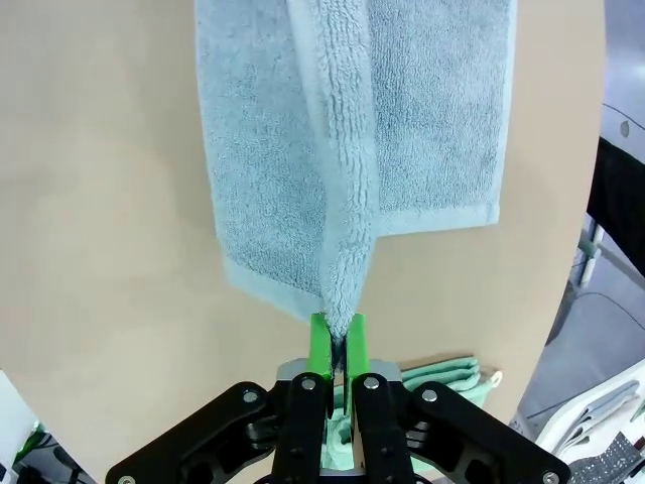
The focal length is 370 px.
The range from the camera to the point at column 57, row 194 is 200 millimeters.
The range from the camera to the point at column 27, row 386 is 273 millimeters.
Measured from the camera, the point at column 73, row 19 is 150 millimeters away.
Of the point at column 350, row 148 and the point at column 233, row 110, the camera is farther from the point at column 233, row 110.
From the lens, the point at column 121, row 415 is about 306 millimeters away.
